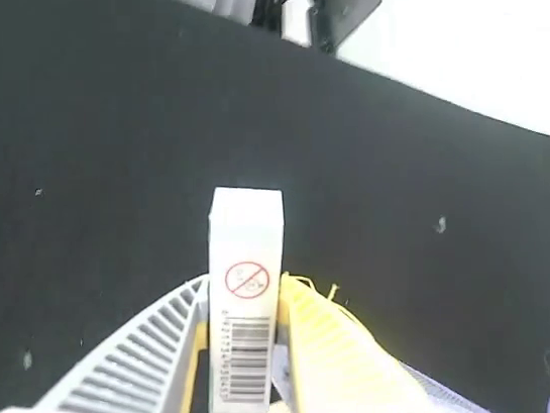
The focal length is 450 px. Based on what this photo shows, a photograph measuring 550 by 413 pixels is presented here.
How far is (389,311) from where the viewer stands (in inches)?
17.04

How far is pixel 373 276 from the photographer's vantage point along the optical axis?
0.444 meters

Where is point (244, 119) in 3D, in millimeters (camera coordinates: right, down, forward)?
(-31, -89, 463)

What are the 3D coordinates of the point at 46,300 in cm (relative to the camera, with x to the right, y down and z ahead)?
(-16.4, 6.7, 32.6)

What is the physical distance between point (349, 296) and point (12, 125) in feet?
1.060

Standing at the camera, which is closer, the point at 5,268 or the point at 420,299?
the point at 5,268

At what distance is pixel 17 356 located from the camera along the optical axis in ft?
0.997

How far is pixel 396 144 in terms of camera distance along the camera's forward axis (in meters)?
0.538

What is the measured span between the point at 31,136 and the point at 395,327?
0.357 meters

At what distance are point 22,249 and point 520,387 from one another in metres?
0.459

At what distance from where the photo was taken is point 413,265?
47.0 centimetres

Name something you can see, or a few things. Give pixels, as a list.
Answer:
- small white box (246, 234)

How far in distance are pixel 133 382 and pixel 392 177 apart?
1.513 feet

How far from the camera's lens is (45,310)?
1.060ft

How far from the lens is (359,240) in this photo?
1.497ft

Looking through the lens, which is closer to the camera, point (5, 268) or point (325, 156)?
point (5, 268)

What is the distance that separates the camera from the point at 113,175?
0.383 metres
